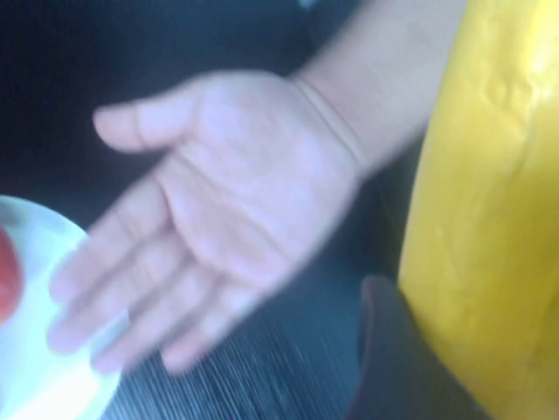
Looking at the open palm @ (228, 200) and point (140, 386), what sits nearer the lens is the open palm @ (228, 200).
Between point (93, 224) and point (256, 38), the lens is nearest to point (93, 224).
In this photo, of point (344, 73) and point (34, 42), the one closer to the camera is point (344, 73).
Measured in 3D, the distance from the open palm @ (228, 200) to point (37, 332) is 0.182 metres.
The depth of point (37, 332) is 0.337 metres.
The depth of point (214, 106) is 0.224 metres.
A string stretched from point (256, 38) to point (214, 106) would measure 0.210 metres.
